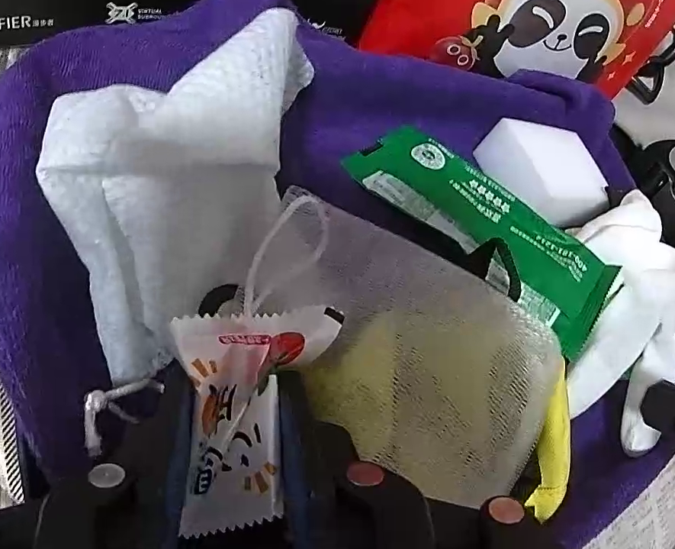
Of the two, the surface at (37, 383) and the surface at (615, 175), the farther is the surface at (615, 175).
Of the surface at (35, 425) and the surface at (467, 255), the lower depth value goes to the surface at (35, 425).
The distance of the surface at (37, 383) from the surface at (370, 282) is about 91 mm.
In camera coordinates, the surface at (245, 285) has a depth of 131 mm.
